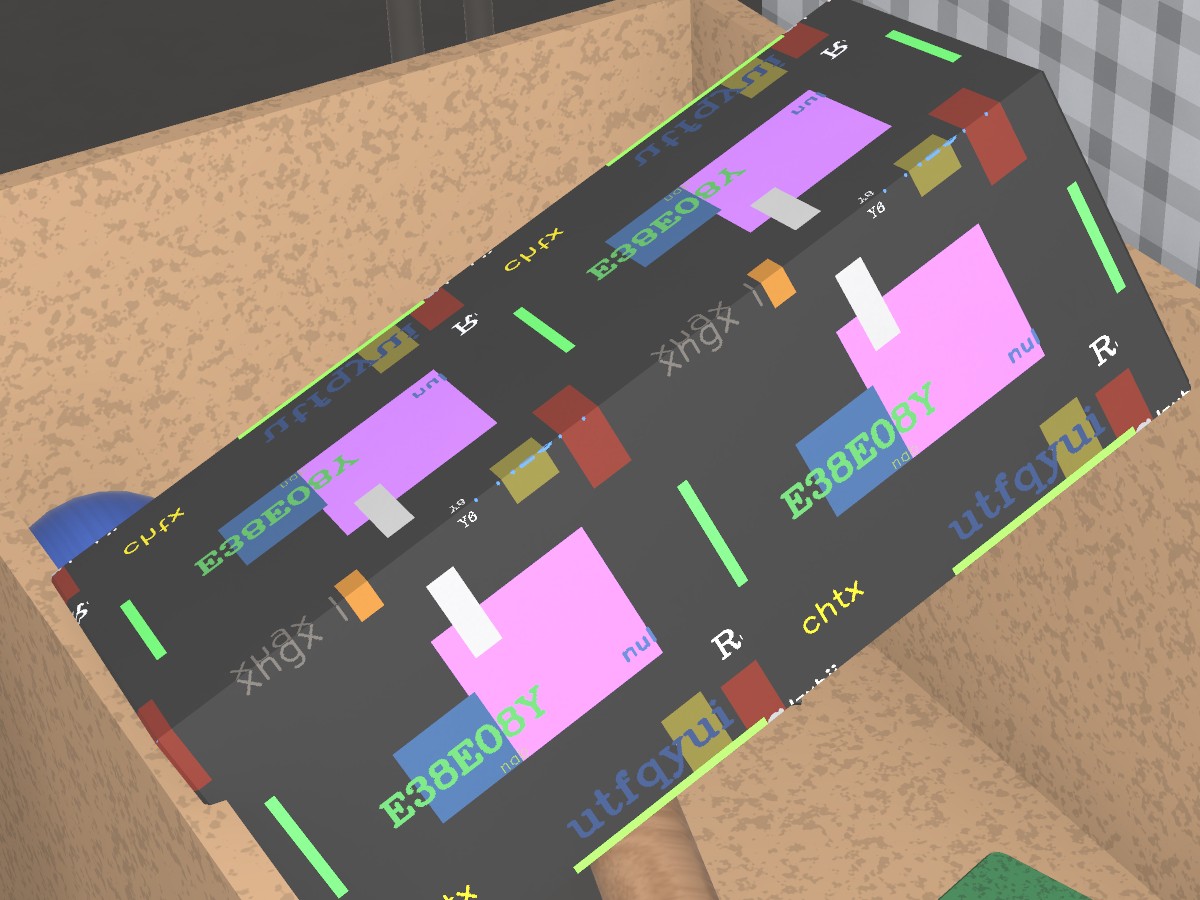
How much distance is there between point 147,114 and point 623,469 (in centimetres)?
233.3

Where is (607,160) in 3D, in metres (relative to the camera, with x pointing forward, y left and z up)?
(0.748, -0.002, 0.081)

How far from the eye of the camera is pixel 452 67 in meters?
0.71

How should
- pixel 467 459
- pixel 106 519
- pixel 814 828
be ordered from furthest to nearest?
1. pixel 814 828
2. pixel 106 519
3. pixel 467 459

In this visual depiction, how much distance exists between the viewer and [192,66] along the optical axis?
9.269 ft

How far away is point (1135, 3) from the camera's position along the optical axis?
0.93 m

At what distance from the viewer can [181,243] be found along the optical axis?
27.14 inches

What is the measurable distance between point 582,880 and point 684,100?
22.8cm

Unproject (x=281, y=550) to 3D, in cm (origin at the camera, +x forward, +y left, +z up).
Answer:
(48.4, 5.7, -1.8)

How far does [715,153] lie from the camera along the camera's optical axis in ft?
1.71

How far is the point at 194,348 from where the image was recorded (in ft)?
2.32

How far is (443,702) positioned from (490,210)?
0.28 metres

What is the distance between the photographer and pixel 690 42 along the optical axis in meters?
0.74

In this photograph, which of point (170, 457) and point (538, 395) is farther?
point (170, 457)

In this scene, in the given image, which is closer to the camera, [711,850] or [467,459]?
[467,459]

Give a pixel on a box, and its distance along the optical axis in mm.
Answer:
(637, 472), 477 mm

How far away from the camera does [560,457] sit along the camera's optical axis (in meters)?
0.47

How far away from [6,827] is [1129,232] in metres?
0.51
